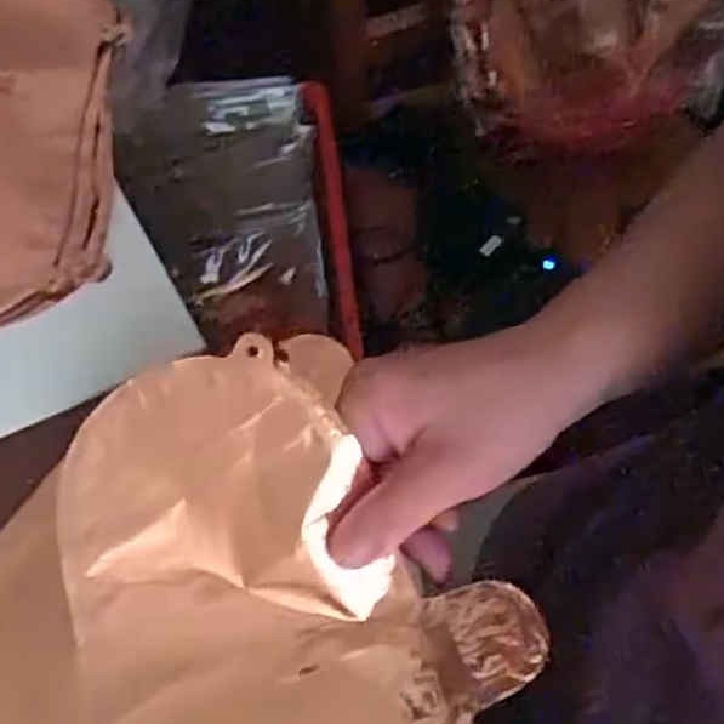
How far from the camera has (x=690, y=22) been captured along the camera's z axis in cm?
89.9

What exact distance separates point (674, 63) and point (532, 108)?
0.158 m

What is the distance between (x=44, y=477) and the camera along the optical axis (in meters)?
0.365

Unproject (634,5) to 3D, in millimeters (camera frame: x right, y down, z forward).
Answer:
(279, -364, 896)

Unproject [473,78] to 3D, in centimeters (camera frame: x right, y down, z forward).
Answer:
(11.3, -28.4, 89.0)

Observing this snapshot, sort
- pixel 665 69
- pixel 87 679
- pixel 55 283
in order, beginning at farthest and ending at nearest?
pixel 665 69
pixel 55 283
pixel 87 679

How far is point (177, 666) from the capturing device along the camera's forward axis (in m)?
0.328

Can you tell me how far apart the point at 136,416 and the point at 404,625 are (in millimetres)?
127

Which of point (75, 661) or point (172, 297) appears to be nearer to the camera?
point (75, 661)

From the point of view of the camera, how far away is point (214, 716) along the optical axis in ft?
1.058

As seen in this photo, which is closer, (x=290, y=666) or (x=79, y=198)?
(x=290, y=666)

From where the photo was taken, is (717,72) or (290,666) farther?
(717,72)

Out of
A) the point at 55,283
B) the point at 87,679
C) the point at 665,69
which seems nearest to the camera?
the point at 87,679

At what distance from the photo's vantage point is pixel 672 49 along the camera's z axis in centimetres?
90.4

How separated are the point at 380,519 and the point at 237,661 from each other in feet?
0.243

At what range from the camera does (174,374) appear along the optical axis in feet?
1.100

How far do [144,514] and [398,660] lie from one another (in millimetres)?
109

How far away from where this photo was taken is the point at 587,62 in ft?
2.962

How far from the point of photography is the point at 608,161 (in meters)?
0.925

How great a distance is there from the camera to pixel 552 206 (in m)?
0.918

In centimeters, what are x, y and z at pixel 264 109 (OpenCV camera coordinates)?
(-9.2, -24.3, 87.3)

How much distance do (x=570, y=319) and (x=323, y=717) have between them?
0.176m

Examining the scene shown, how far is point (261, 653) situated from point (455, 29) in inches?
28.45
